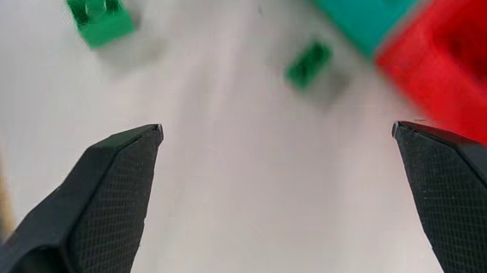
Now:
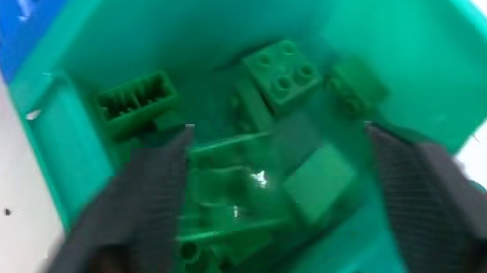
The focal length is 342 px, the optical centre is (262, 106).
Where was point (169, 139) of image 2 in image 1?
on the gripper
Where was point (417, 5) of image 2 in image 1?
out of view
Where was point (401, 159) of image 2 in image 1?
on the gripper
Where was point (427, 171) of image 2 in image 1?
on the gripper
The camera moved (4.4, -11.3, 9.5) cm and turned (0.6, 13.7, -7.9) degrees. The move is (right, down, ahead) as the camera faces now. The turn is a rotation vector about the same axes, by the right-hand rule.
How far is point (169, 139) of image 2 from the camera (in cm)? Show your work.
Match in image 1: it moves with the camera, so can't triangulate
Depth by eye ≈ 8.8 cm
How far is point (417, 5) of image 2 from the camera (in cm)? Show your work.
Match in image 1: out of view, so can't triangulate
Depth by eye ≈ 17.0 cm
